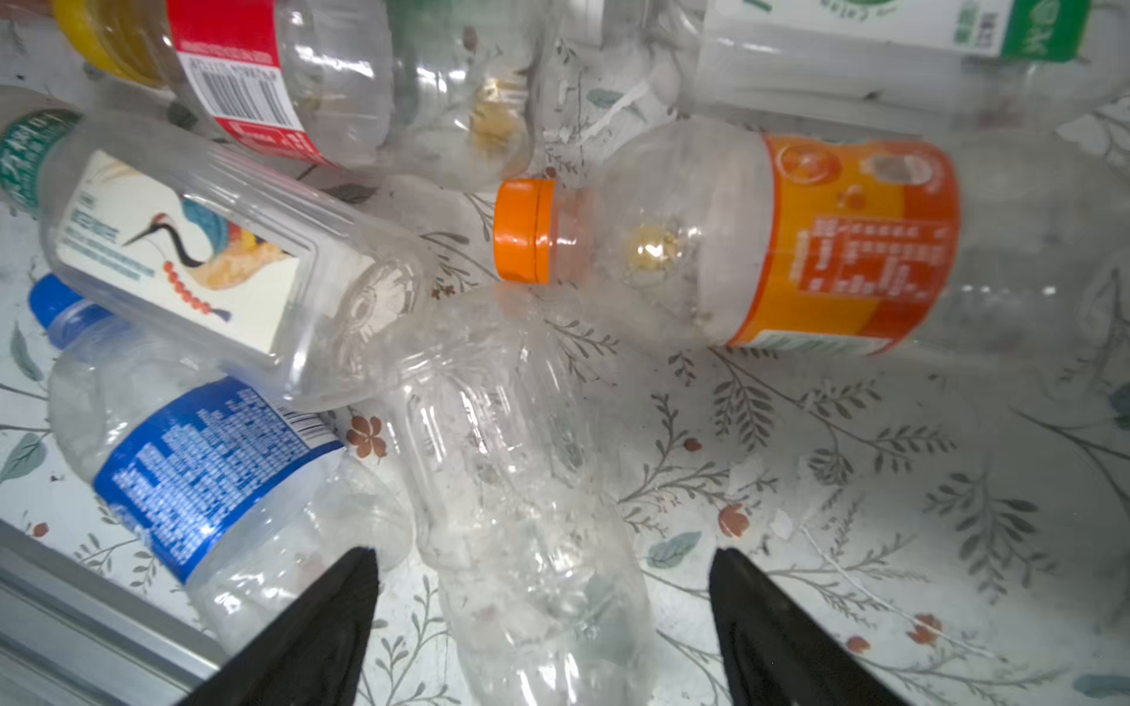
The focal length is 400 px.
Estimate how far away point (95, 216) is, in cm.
10.9
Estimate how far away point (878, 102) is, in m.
0.119
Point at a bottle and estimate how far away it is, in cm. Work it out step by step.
Location: (213, 251)
Edge pixels: (153, 327), (233, 152)
Apparent size = sqrt((233 - 153)**2 + (327 - 152)**2) = 192 px
True size ~ 5.1 cm
Depth = focal length * true size / apparent size = 400 * 5.1 / 192 = 10.6 cm
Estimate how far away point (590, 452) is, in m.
0.161
